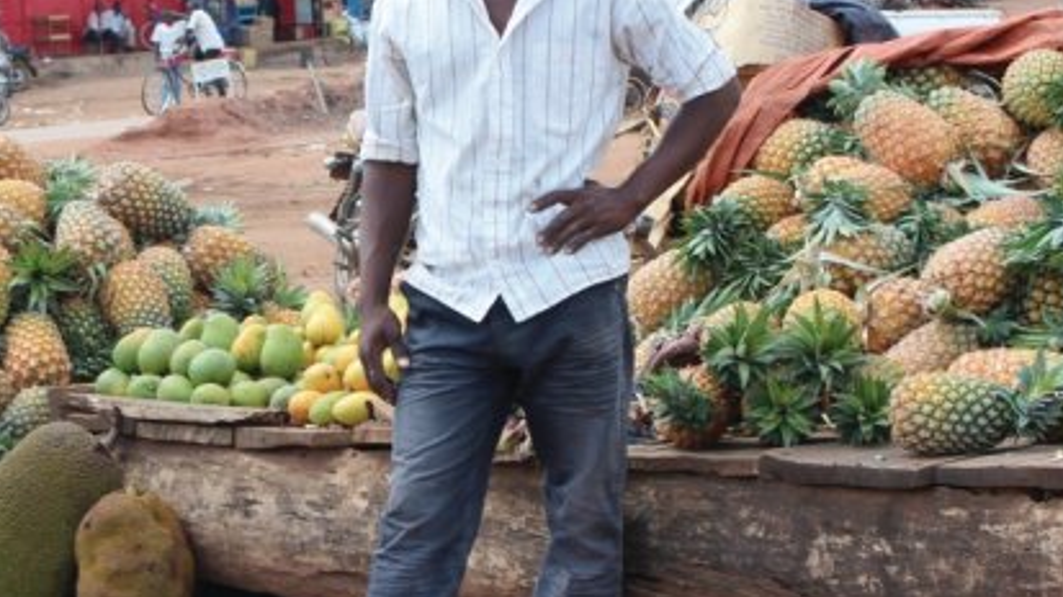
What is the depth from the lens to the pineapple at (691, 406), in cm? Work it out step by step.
Edge pixels: (642, 402), (730, 402)
Physical size across the line of sight ≈ 18.9 cm
Apparent size = 730 − 642 = 88 px
Focal length ≈ 2370 px
Depth = focal length × physical size / apparent size = 2370 × 18.9 / 88 = 509.0 cm
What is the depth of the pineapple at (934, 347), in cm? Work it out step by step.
Edge pixels: (890, 375), (969, 327)
Physical size across the line of sight ≈ 20.4 cm
Apparent size = √((969 − 890)² + (375 − 327)²) = 92 px
Depth = focal length × physical size / apparent size = 2370 × 20.4 / 92 = 525.5 cm
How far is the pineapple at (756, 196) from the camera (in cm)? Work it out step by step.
Edge pixels: (733, 180), (794, 213)
Physical size across the line of sight ≈ 17.3 cm
Apparent size = √((794 − 733)² + (213 − 180)²) = 69 px
Depth = focal length × physical size / apparent size = 2370 × 17.3 / 69 = 594.2 cm
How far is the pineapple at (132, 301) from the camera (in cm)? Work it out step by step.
Edge pixels: (131, 258), (131, 331)
Physical size across the line of sight ≈ 21.7 cm
Apparent size = 331 − 258 = 73 px
Depth = focal length × physical size / apparent size = 2370 × 21.7 / 73 = 704.5 cm
